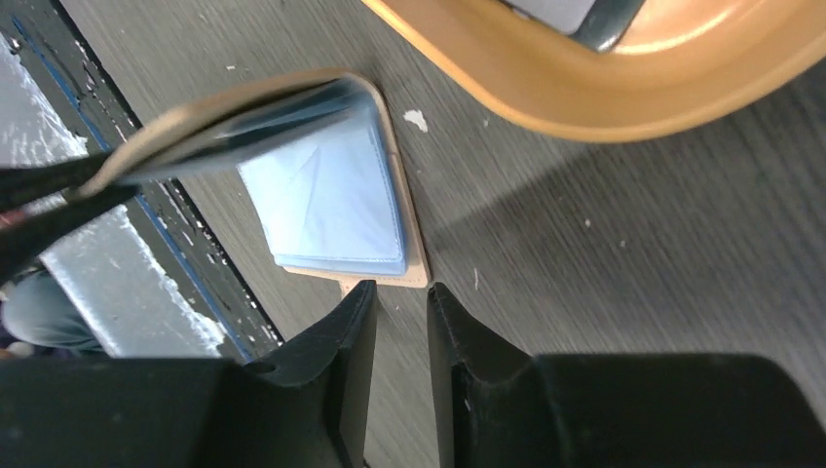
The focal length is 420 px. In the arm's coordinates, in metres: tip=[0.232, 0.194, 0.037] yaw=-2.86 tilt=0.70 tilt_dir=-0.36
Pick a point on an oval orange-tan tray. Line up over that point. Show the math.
Oval orange-tan tray: at (706, 53)
Where the gripper would land: (441, 255)
Gap right in the image ~ 0.071 m
Gap up in the image ~ 0.079 m
Image right, in the arm's axes = (cos(yaw), sin(yaw)) = (cos(-2.86), sin(-2.86)) = (-0.961, -0.278)
Image up, in the arm's axes = (-sin(yaw), cos(yaw)) = (0.278, -0.961)
Move = gap right * image right + gap up * image up = 0.071 * (-0.961, -0.278) + 0.079 * (0.278, -0.961) = (-0.046, -0.096) m
Target = tip + move = (0.232, 0.194) + (-0.046, -0.096) = (0.186, 0.098) m
Length of the move = sqrt((-0.046)**2 + (-0.096)**2) = 0.106 m
Lined up before moving (within 0.02 m)? 0.106 >= 0.02, so no
